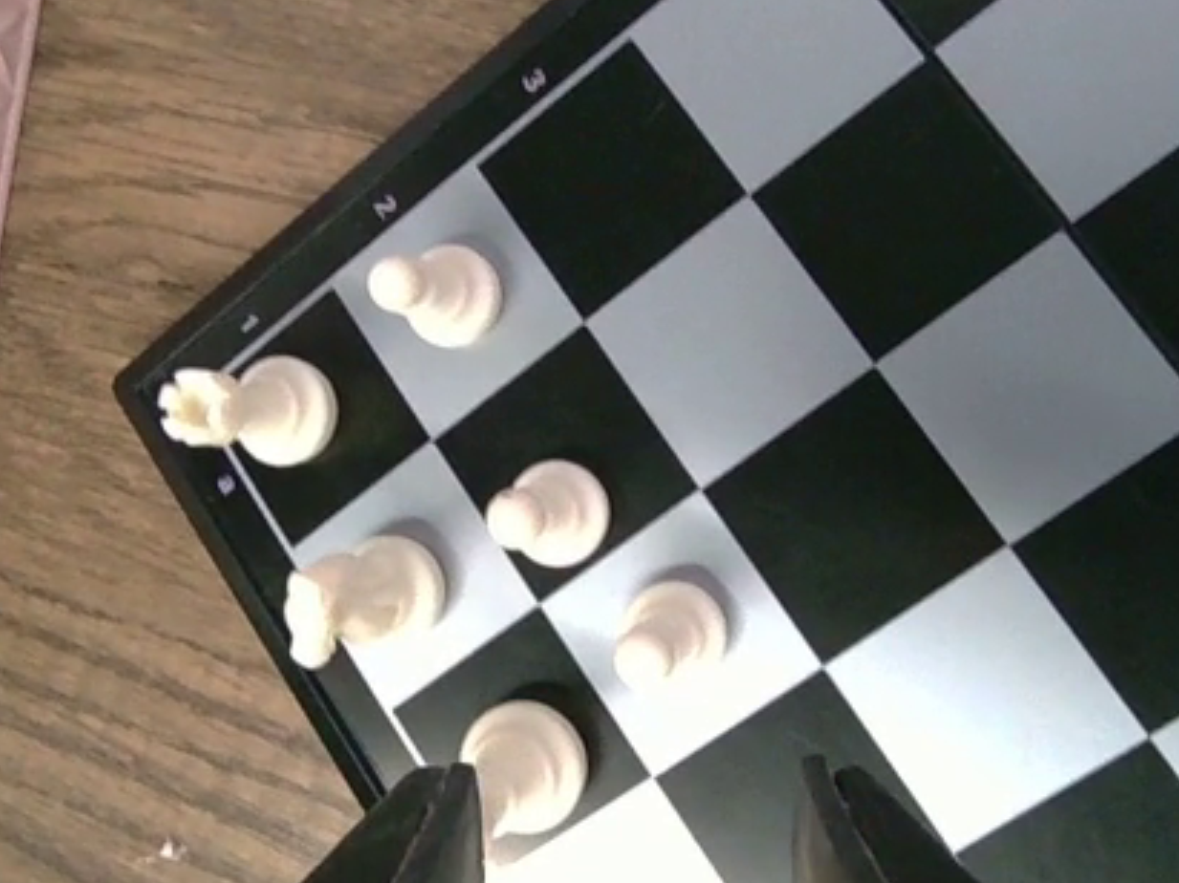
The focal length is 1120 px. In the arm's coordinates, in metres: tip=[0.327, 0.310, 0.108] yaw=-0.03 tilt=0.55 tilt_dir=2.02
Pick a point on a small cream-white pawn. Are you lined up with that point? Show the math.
Small cream-white pawn: at (675, 632)
Where the gripper would land: (768, 683)
Error right in the image ~ -0.010 m
Error up in the image ~ 0.009 m
Image right, in the arm's axes = (cos(yaw), sin(yaw)) = (cos(-0.03), sin(-0.03)) = (1.000, -0.030)
Image up, in the arm's axes = (-sin(yaw), cos(yaw)) = (0.030, 1.000)
Move = error right * image right + error up * image up = -0.010 * (1.000, -0.030) + 0.009 * (0.030, 1.000) = (-0.010, 0.009) m
Target = tip + move = (0.327, 0.310) + (-0.010, 0.009) = (0.317, 0.319) m
Length of the move = sqrt((-0.010)**2 + 0.009**2) = 0.013 m
Lined up (within 0.02 m)? 0.013 < 0.02, so yes
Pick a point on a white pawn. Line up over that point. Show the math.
White pawn: at (446, 288)
Where the gripper would land: (768, 683)
Error right in the image ~ -0.046 m
Error up in the image ~ 0.059 m
Image right, in the arm's axes = (cos(yaw), sin(yaw)) = (cos(-0.03), sin(-0.03)) = (1.000, -0.030)
Image up, in the arm's axes = (-sin(yaw), cos(yaw)) = (0.030, 1.000)
Move = error right * image right + error up * image up = -0.046 * (1.000, -0.030) + 0.059 * (0.030, 1.000) = (-0.044, 0.060) m
Target = tip + move = (0.327, 0.310) + (-0.044, 0.060) = (0.283, 0.370) m
Length of the move = sqrt((-0.044)**2 + 0.060**2) = 0.074 m
Lined up before moving (within 0.02 m)? 0.074 >= 0.02, so no
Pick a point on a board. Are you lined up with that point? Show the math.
Board: at (1002, 213)
Where the gripper would land: (768, 683)
Error right in the image ~ 0.034 m
Error up in the image ~ 0.067 m
Image right, in the arm's axes = (cos(yaw), sin(yaw)) = (cos(-0.03), sin(-0.03)) = (1.000, -0.030)
Image up, in the arm's axes = (-sin(yaw), cos(yaw)) = (0.030, 1.000)
Move = error right * image right + error up * image up = 0.034 * (1.000, -0.030) + 0.067 * (0.030, 1.000) = (0.036, 0.066) m
Target = tip + move = (0.327, 0.310) + (0.036, 0.066) = (0.363, 0.376) m
Length of the move = sqrt(0.036**2 + 0.066**2) = 0.075 m
Lined up (within 0.02 m)? 0.075 >= 0.02, so no
